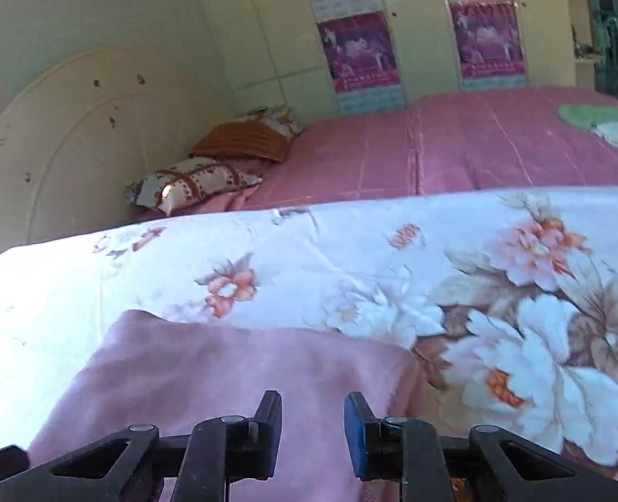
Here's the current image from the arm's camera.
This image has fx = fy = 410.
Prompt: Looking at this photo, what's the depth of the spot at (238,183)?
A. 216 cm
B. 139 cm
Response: B.

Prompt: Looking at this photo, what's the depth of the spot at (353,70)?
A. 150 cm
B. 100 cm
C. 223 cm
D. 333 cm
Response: C.

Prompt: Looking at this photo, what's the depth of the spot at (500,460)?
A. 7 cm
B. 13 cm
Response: A.

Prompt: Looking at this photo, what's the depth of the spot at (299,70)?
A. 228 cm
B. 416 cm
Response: A.

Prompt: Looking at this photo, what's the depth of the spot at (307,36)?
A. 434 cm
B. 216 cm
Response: B.

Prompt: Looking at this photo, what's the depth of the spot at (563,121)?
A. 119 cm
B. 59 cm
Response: A.

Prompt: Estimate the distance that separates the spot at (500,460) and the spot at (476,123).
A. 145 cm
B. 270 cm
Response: A.

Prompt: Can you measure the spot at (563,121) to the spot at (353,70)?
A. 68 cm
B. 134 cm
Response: B.

